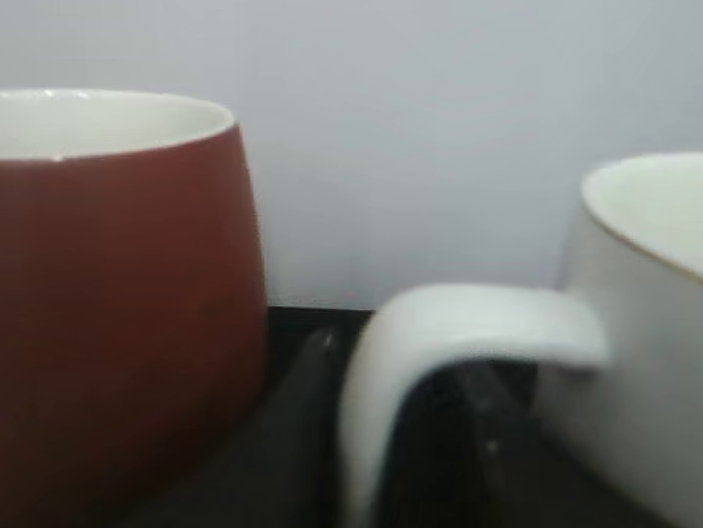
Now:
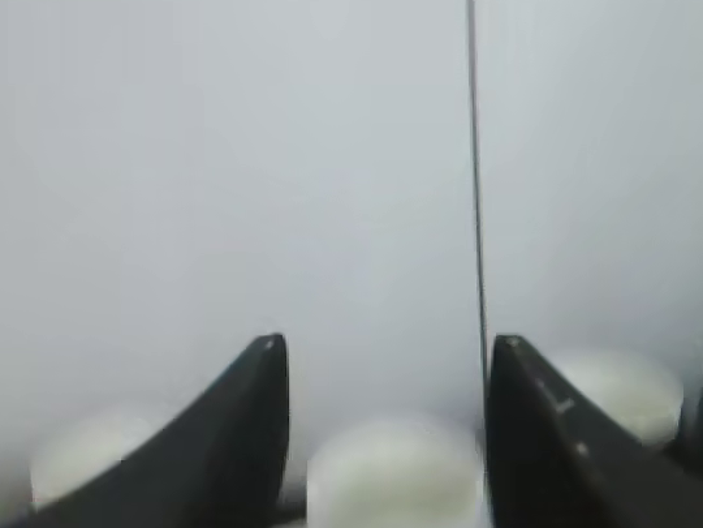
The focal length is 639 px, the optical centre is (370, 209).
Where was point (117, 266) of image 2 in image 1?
out of view
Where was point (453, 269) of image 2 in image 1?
out of view
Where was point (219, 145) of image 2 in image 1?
out of view
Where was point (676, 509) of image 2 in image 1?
on the gripper
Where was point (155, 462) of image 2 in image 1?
on the gripper
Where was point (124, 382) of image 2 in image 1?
out of view
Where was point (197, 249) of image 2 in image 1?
out of view
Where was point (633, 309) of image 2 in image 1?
out of view
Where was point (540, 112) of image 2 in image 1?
out of view
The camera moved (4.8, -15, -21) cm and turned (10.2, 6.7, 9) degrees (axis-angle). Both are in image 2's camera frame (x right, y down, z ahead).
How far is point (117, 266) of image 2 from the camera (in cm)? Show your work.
Match in image 1: out of view, so can't triangulate
Depth by eye ~ 42.2 cm
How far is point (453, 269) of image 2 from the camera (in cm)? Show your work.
Match in image 1: out of view, so can't triangulate
Depth by eye ~ 45.7 cm
